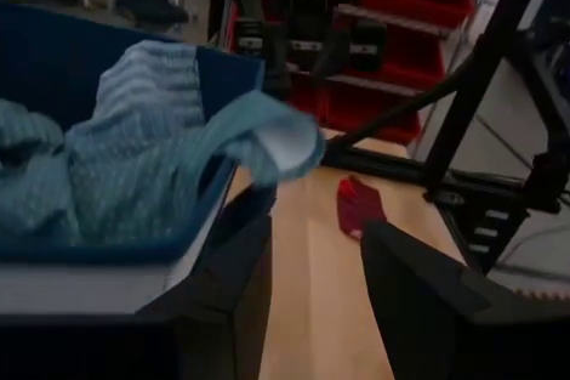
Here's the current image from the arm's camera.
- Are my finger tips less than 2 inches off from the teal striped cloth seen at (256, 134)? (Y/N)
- N
